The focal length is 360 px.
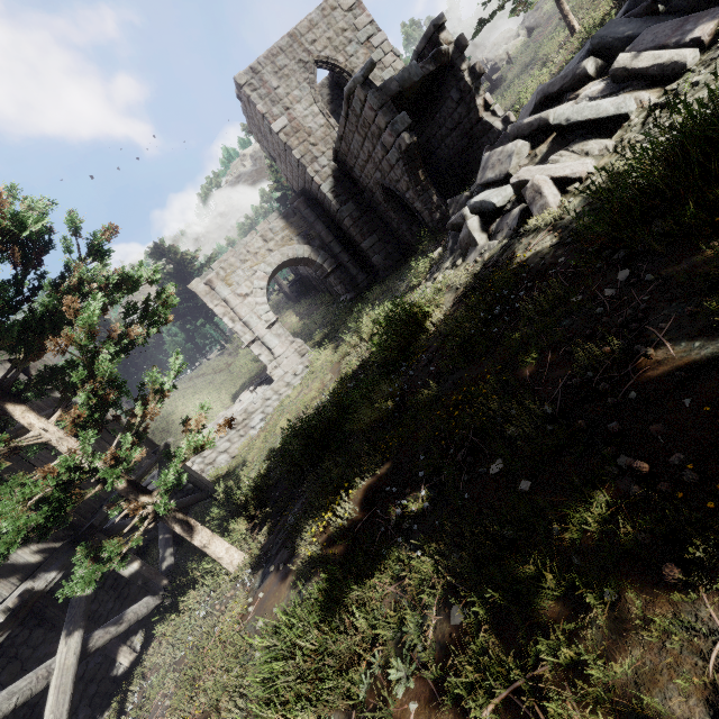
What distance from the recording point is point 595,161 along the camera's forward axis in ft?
17.5

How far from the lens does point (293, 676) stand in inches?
106

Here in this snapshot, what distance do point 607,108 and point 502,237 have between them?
220 centimetres

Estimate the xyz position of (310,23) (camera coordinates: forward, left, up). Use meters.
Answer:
(14.18, 1.93, 13.27)

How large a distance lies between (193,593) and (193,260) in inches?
1622

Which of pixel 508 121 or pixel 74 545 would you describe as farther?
pixel 508 121

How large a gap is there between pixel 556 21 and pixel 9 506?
36773 mm

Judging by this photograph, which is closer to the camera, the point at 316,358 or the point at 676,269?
the point at 676,269

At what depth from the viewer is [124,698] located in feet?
25.0

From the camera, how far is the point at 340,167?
15008mm

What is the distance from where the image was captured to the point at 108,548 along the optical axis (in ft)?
17.5

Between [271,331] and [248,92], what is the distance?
9.88m

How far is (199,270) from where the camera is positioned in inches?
1670

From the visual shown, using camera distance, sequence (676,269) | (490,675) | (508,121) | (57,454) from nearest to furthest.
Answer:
(490,675)
(676,269)
(57,454)
(508,121)

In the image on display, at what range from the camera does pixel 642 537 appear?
1.68 m

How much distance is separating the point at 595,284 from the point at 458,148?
40.4ft

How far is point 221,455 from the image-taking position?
55.4 feet

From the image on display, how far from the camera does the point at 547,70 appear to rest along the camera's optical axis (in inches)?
560

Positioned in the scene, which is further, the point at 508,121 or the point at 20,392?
the point at 508,121

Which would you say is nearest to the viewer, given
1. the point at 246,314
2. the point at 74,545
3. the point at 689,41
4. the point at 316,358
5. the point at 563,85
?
the point at 689,41

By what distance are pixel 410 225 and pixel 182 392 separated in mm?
22130

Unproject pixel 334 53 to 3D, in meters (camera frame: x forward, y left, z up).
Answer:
(14.48, 1.02, 12.33)

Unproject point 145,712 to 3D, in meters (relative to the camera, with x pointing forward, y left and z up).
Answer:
(5.82, 3.47, -5.72)
